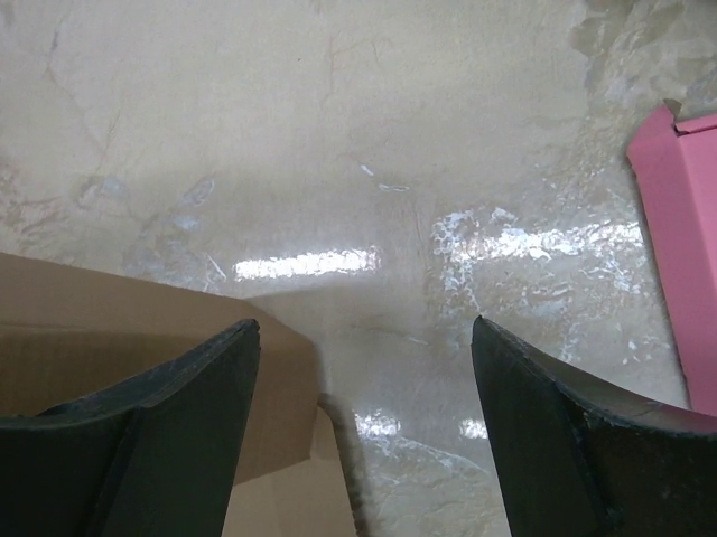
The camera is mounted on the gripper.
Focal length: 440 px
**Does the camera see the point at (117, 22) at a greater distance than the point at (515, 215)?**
Yes.

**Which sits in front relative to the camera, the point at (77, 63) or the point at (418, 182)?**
The point at (418, 182).

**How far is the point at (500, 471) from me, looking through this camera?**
4.6 inches.

